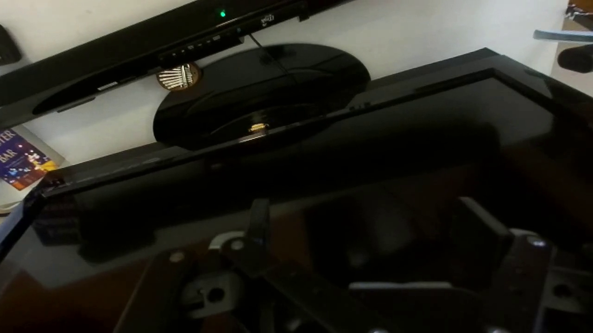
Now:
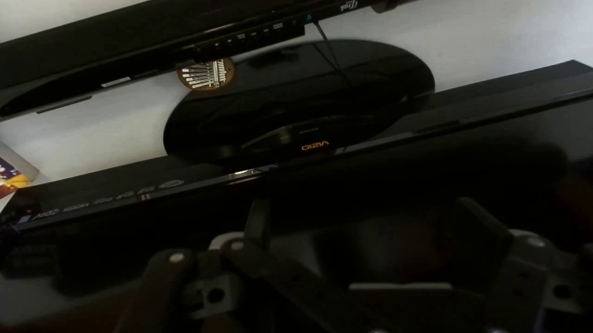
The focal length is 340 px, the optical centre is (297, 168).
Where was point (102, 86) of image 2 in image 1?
[98, 89]
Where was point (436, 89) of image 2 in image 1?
[372, 79]
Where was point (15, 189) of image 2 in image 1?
[47, 172]
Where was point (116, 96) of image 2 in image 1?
[115, 98]
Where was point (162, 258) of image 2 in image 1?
on the gripper
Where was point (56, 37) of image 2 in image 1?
[67, 57]
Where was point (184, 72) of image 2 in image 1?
[161, 76]
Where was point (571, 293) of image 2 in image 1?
on the gripper
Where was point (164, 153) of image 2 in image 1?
[154, 141]
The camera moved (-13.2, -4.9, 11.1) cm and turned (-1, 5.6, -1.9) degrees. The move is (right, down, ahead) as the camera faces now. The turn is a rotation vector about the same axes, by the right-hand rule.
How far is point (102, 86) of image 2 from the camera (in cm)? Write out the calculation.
Same point in image 1: (98, 89)
Lens distortion: small
Without the rotation = (98, 89) rotated by (1, -5.6, 1.9) degrees = (53, 70)
Disparity in x = 53 − 102 = -49 px
Pixels from centre = 53 − 297 = -244 px
Depth = (focal length × move right − pixels from centre × move ahead) / disparity = (340 × (-13.2) − (-244) × 11.1) / (-49) = (-4488 − (-2708.4)) / (-49) = -1779.6 / (-49) = 36.3 cm
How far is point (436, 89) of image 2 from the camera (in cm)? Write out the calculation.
Same point in image 1: (372, 79)
Lens distortion: small
Without the rotation = (372, 79) rotated by (1, -5.6, 1.9) degrees = (341, 76)
Disparity in x = 341 − 436 = -95 px
Pixels from centre = 341 − 297 = 44 px
Depth = (focal length × move right − pixels from centre × move ahead) / disparity = (340 × (-13.2) − 44 × 11.1) / (-95) = (-4488 − 488.4) / (-95) = -4976.4 / (-95) = 52.4 cm
